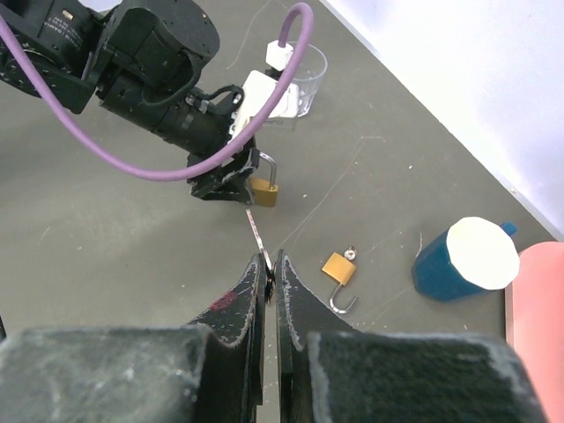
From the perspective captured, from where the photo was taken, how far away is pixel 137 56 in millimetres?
257

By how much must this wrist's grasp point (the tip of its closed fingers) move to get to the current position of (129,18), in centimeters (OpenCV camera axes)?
(-10.2, -15.7, 8.8)

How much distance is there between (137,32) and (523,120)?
0.555 m

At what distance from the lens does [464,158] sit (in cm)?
58.1

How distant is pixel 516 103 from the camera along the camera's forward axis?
525mm

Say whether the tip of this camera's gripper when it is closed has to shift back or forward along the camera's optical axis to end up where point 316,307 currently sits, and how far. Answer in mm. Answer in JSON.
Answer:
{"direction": "back", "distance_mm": 59}

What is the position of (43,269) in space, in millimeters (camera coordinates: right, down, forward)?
(-294, 68, 421)

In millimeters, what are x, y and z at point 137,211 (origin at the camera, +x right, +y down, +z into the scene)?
(-197, -3, 469)

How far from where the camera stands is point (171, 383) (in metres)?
0.031

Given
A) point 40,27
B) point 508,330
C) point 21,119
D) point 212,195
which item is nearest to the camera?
point 40,27

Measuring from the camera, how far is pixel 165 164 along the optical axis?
50.7cm

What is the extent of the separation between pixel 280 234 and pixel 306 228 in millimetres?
38

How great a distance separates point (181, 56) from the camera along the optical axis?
0.263 m

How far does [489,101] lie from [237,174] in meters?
0.461

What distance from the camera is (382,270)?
47.3cm

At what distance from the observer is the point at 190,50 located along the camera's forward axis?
0.256 m

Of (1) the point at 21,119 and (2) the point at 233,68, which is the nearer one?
(1) the point at 21,119

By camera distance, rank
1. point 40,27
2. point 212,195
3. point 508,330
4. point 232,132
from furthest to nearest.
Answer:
1. point 508,330
2. point 212,195
3. point 232,132
4. point 40,27

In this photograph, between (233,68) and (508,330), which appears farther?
(233,68)

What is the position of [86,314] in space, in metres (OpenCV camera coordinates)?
(-0.231, 0.118, 0.404)

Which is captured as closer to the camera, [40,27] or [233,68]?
[40,27]

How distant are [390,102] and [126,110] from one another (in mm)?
474

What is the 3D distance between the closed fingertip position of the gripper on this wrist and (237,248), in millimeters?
319

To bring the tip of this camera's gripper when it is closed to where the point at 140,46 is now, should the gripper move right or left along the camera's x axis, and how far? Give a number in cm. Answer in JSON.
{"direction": "left", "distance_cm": 10.1}

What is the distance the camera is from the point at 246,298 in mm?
96

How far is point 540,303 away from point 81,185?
638mm

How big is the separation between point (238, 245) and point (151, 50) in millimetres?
268
